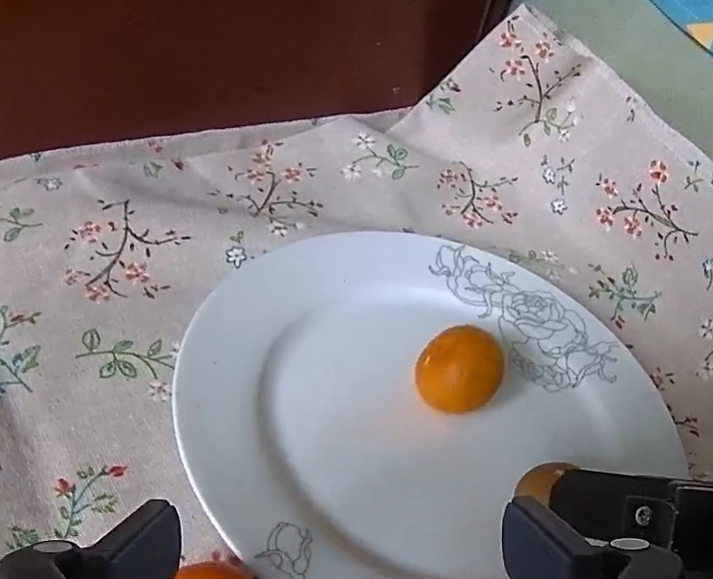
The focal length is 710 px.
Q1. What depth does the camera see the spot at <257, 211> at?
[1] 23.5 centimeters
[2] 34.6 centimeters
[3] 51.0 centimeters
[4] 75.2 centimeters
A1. [2]

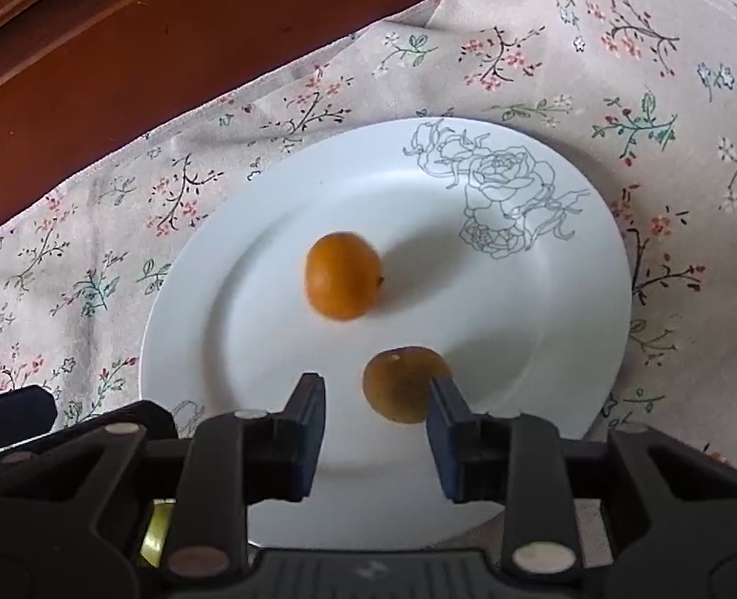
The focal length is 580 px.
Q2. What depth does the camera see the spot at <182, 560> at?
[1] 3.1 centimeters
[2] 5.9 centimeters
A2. [2]

